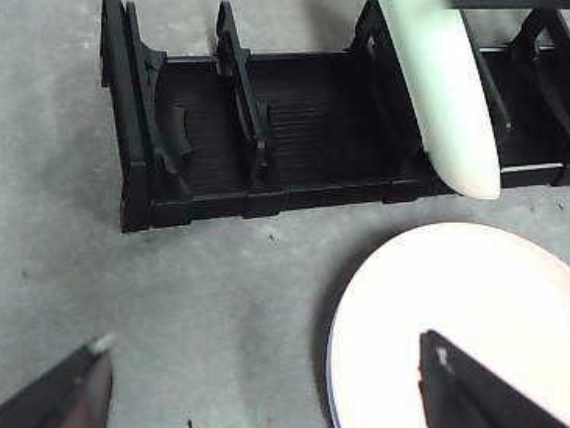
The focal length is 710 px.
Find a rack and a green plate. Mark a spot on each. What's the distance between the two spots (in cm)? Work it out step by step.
Rack: at (287, 139), depth ≈ 46.7 cm
Green plate: at (425, 45), depth ≈ 32.8 cm
Offset across the image ≈ 6.9 cm
Depth offset = 46.7 - 32.8 = 13.9 cm
Distance = √(offset across the image² + depth offset²) = √(6.9² + 13.9²) = 15.5 cm
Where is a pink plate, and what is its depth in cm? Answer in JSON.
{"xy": [506, 357], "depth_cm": 43.5}
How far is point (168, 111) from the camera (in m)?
0.452
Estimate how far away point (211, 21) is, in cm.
51.3
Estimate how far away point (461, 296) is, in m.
0.447
